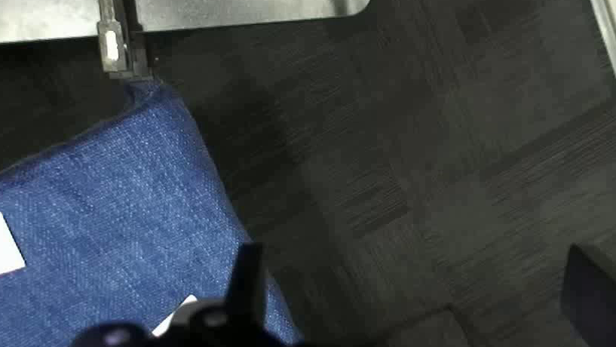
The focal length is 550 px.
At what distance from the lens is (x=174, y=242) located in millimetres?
546

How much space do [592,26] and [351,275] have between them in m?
0.825

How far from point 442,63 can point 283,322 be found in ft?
2.830

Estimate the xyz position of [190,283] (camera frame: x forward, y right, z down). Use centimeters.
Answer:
(55.3, -11.9, 11.1)

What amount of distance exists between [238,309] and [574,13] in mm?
1421

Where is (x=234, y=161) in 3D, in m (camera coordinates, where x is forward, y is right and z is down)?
(1.241, -0.164, -0.027)

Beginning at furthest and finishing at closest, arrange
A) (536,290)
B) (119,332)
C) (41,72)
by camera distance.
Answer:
(536,290) > (41,72) > (119,332)

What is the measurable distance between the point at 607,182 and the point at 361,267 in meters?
0.674

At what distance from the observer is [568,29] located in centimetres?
132.6

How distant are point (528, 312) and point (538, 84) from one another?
591 millimetres

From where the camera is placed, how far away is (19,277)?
1.718ft

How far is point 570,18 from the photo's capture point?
1.322m

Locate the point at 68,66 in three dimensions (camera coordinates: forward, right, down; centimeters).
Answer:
(117.6, -50.2, -22.4)

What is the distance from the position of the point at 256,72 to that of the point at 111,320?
770 millimetres

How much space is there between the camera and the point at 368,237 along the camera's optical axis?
132.5 centimetres

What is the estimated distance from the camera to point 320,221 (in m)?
1.297

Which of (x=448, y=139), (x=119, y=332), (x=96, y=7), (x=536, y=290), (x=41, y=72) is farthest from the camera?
(x=536, y=290)

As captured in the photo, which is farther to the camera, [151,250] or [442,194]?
[442,194]

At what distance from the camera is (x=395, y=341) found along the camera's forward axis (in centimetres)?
138.0

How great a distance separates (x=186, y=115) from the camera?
55.6 cm

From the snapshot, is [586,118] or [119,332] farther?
[586,118]

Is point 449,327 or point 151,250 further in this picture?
point 449,327

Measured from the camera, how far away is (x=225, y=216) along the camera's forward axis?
558mm
